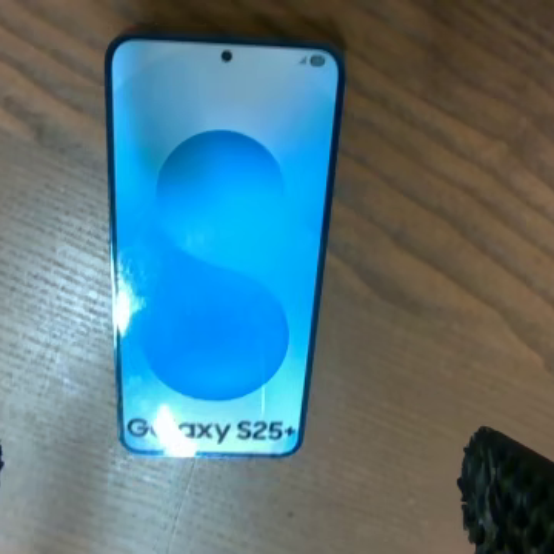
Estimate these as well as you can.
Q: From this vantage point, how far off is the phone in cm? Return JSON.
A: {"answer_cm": 16}
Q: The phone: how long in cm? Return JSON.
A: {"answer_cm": 16}
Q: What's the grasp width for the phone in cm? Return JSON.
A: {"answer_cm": 7}
